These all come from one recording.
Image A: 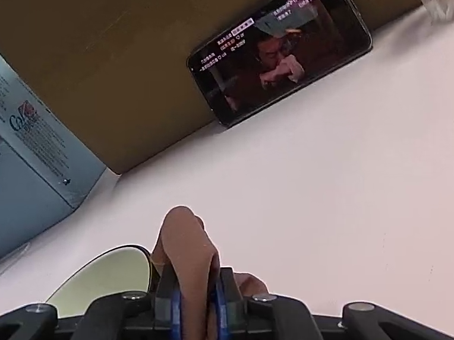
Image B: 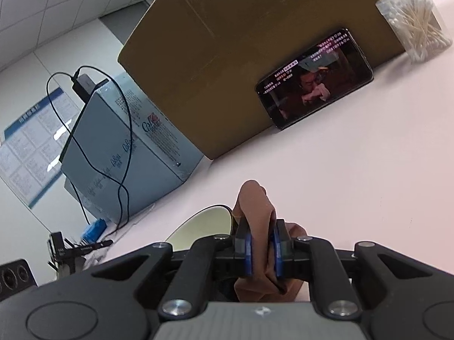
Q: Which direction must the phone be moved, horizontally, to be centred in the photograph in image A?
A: left
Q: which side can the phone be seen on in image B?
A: right
